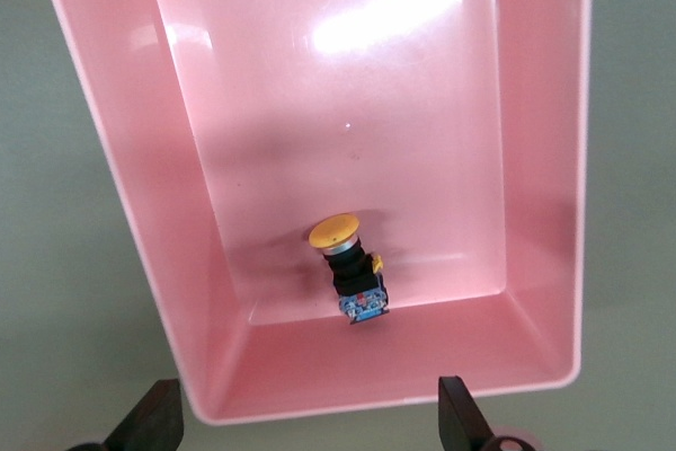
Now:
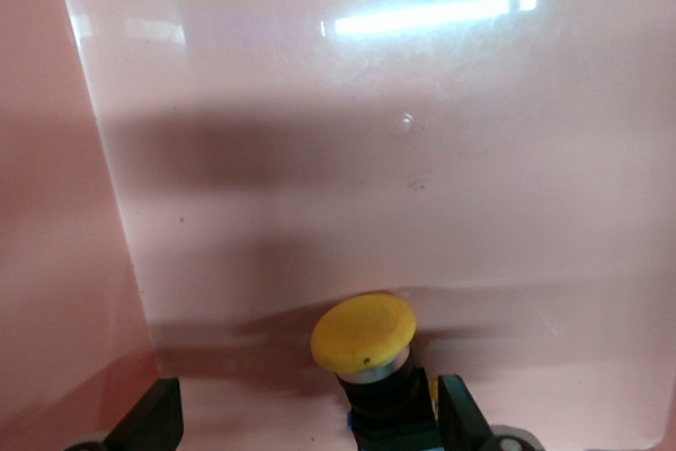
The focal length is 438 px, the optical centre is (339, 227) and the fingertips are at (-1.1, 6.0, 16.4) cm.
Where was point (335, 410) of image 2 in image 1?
[326, 285]
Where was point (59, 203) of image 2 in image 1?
[182, 178]
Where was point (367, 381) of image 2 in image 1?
[336, 252]
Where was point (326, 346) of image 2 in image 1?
[315, 238]
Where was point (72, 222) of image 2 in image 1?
[187, 188]
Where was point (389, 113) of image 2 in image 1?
[338, 122]
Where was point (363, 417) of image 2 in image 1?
[337, 275]
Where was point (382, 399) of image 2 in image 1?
[345, 262]
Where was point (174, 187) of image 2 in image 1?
[233, 167]
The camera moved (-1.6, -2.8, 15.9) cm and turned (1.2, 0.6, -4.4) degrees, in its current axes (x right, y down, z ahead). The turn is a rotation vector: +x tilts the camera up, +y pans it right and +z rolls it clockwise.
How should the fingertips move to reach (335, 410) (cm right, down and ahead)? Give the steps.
In image 1: (326, 285)
Lens distortion: small
Without the rotation = (326, 285) rotated by (-1.2, -0.6, 4.4) degrees = (317, 293)
Shift in y = 293 - 410 = -117 px
Pixels from centre = 293 - 227 = 66 px
Depth = (focal length * move down - pixels from centre * move ahead) / shift = (438 * (-2.8) - 66 * 15.9) / (-117) = (-1226.4 - 1049.4) / (-117) = -2275.8 / (-117) = 19.5 cm
Right of the camera = (x - centre x) * depth / focal length = (335 - 339) * 19.5 / 438 = -0.2 cm
Down from the camera = (y - centre y) * depth / focal length = (410 - 227) * 19.5 / 438 = 8.1 cm
From the fingertips = (right, down, depth) - fingertips = (-0.2, 8.1, 19.5) - (-1.1, 6.0, 16.4) = (0.9, 2.1, 3.1) cm
Is that point where the fingertips would close? no
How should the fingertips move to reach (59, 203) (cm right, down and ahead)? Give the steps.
In image 1: (182, 178)
Lens distortion: small
Without the rotation = (182, 178) rotated by (-1.2, -0.6, 4.4) degrees = (181, 175)
Shift in x = 181 - 59 = 122 px
Pixels from centre = 181 - 339 = -158 px
Depth = (focal length * move right - pixels from centre * move ahead) / shift = (438 * (-1.6) - (-158) * 15.9) / 122 = (-700.8 - (-2512.2)) / 122 = 1811.4 / 122 = 14.8 cm
Right of the camera = (x - centre x) * depth / focal length = (59 - 339) * 14.8 / 438 = -9.5 cm
Down from the camera = (y - centre y) * depth / focal length = (203 - 227) * 14.8 / 438 = -0.8 cm
From the fingertips = (right, down, depth) - fingertips = (-9.5, -0.8, 14.8) - (-1.1, 6.0, 16.4) = (-8.4, -6.8, -1.6) cm
Is that point where the fingertips would close? no
